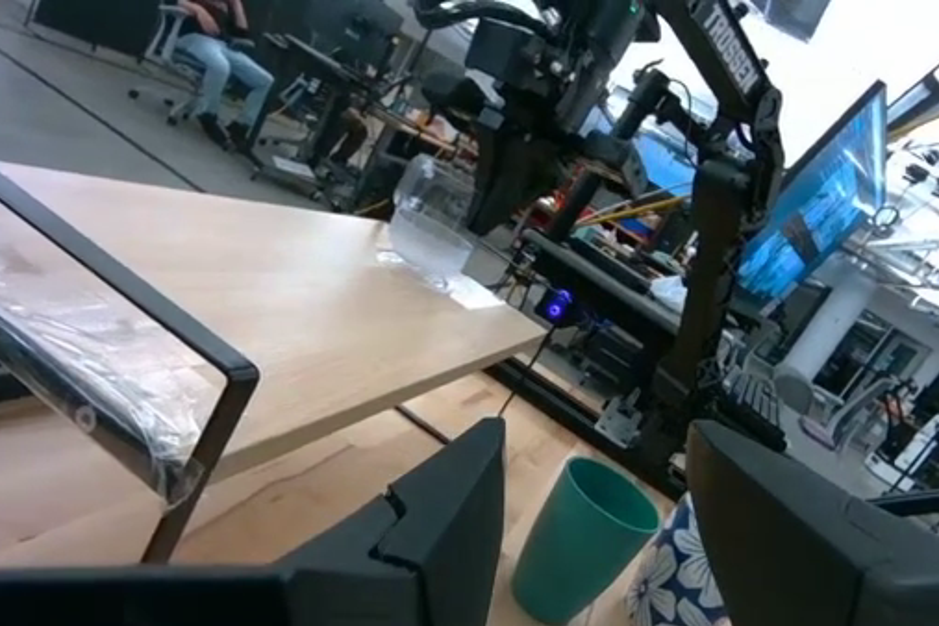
**Question:** Judging by the image, how wide do you think the green cup is, in centimetres? Answer in JSON.
**Answer:** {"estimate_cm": 6.7}

**Question:** Actual length of the green cup, please. I need it in centimetres. Answer in JSON.
**Answer:** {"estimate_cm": 12.0}

**Question:** What is the depth value of the green cup, in centimetres? Answer in JSON.
**Answer:** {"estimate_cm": 40.2}

